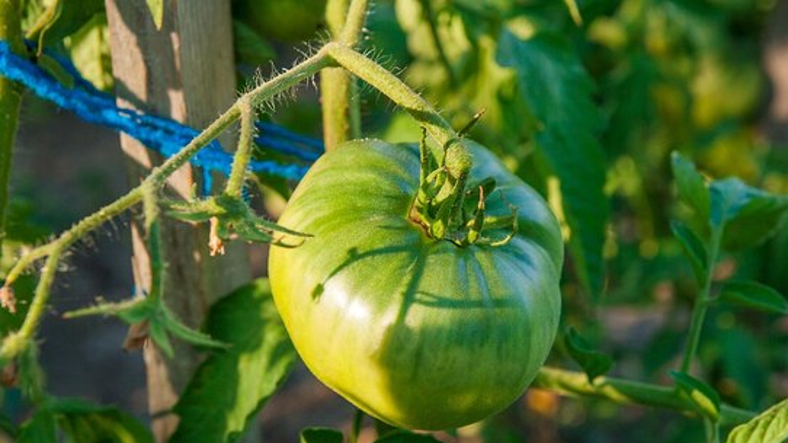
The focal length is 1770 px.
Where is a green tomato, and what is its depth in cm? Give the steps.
Pixel: (415, 289)
Edge pixels: (287, 208), (537, 371)
Span in pixels = √((537 − 287)² + (371 − 208)²) = 298 px
Physical span ≈ 7.8 cm
Depth = focal length × physical span / span in pixels = 1770 × 7.8 / 298 = 46.3 cm
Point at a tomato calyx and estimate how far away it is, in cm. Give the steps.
Pixel: (455, 199)
Edge pixels: (420, 140), (495, 246)
Span in pixels = √((495 − 420)² + (246 − 140)²) = 130 px
Physical span ≈ 3.4 cm
Depth = focal length × physical span / span in pixels = 1770 × 3.4 / 130 = 46.3 cm
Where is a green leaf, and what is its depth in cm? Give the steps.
Pixel: (563, 140)
Edge pixels: (525, 23), (598, 291)
Span in pixels = √((598 − 525)² + (291 − 23)²) = 278 px
Physical span ≈ 9.5 cm
Depth = focal length × physical span / span in pixels = 1770 × 9.5 / 278 = 60.5 cm
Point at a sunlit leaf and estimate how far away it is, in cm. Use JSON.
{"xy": [223, 400], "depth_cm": 55.3}
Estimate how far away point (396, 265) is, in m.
0.463
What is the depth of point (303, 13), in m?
0.551
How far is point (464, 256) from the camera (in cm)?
46.9
